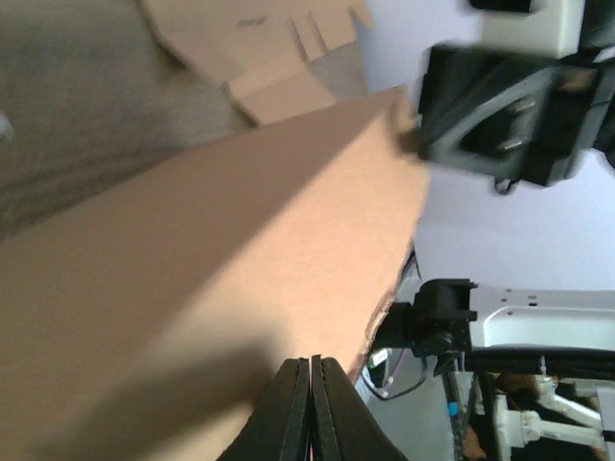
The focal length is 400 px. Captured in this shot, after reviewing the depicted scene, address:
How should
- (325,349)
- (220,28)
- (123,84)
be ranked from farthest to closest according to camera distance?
(220,28)
(123,84)
(325,349)

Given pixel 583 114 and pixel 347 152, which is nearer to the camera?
pixel 347 152

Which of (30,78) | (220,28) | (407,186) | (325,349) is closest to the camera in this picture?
(325,349)

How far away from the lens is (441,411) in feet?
2.789

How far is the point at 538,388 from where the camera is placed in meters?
1.275

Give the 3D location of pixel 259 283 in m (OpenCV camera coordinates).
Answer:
(-0.013, 0.014, 0.106)

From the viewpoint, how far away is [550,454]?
128.4cm

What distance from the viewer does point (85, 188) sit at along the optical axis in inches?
9.98

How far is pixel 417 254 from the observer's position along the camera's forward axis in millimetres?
830

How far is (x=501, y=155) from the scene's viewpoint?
0.220 m

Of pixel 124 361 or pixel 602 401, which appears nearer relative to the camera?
pixel 124 361

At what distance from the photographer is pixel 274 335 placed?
0.342 feet

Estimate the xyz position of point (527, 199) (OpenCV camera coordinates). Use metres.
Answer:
(0.393, -0.056, 0.705)

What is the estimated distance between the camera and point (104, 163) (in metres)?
0.268

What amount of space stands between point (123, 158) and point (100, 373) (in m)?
0.236

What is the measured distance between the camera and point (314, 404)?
2.95 inches

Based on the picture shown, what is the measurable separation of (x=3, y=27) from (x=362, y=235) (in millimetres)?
240

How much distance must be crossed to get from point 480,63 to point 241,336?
0.655 ft

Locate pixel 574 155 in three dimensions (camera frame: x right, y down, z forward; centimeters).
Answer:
(14.9, -4.2, 21.9)

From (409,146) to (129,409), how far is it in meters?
0.176

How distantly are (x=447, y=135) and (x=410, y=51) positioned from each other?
2.023 feet

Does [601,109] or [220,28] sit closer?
[601,109]

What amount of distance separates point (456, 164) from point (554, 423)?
4.700 feet
